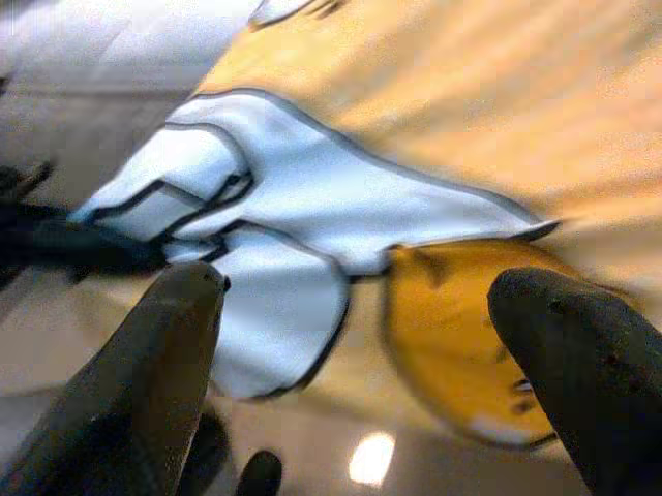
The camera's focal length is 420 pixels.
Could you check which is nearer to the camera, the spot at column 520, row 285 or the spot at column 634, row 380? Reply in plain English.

In the depth comparison of the spot at column 520, row 285 and the spot at column 634, row 380, the closer one is the spot at column 634, row 380.

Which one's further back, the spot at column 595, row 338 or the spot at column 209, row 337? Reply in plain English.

Measured from the camera, the farther of the spot at column 595, row 338 and the spot at column 209, row 337 is the spot at column 209, row 337.

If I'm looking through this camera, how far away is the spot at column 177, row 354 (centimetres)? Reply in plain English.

The estimated depth of the spot at column 177, row 354 from the camera is 7.0 cm.

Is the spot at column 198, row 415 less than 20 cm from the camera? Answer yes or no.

Yes.

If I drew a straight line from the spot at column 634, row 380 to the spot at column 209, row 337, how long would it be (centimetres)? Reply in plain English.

The Euclidean distance from the spot at column 634, row 380 to the spot at column 209, row 337 measures 7.6 cm.

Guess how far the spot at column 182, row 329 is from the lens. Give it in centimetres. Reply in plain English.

Looking through the camera, the spot at column 182, row 329 is about 7.3 cm away.

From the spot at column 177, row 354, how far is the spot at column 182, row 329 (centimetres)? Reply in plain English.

The vector from the spot at column 177, row 354 to the spot at column 182, row 329 has a length of 0.5 cm.

